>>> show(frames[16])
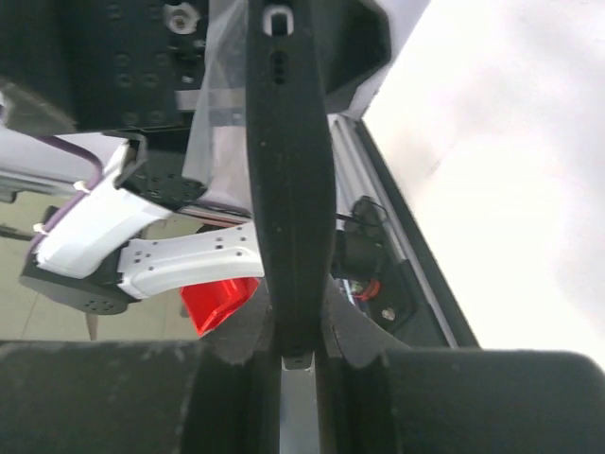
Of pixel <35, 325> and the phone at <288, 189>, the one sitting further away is pixel <35, 325>.
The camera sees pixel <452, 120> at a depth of 42 cm.
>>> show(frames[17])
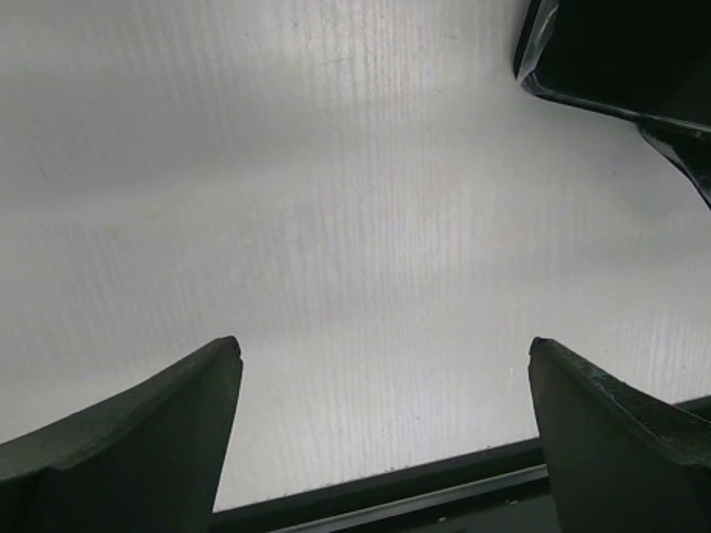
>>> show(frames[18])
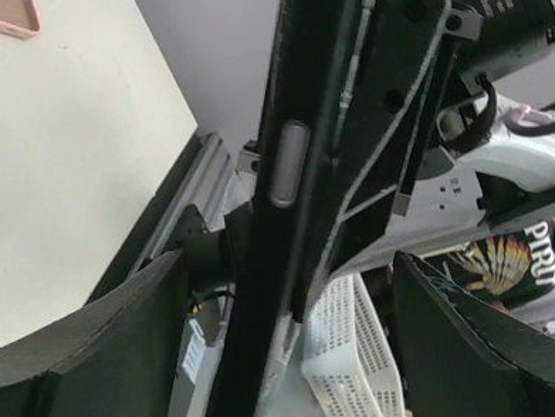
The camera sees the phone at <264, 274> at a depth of 13 cm.
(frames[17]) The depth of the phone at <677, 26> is 22 cm.
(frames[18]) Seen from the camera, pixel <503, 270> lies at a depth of 215 cm.
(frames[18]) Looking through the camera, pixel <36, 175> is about 47 cm away.
